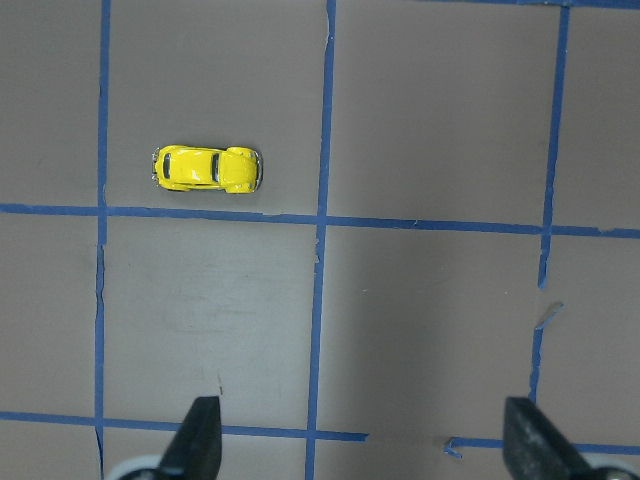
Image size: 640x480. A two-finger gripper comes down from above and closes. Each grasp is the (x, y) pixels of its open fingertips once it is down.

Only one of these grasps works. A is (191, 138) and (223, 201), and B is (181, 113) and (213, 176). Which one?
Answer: A

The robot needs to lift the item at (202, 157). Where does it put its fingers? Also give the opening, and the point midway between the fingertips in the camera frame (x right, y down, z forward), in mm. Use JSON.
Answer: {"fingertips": [[204, 199], [205, 139]], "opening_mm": 63, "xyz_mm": [-125, -77, 493]}

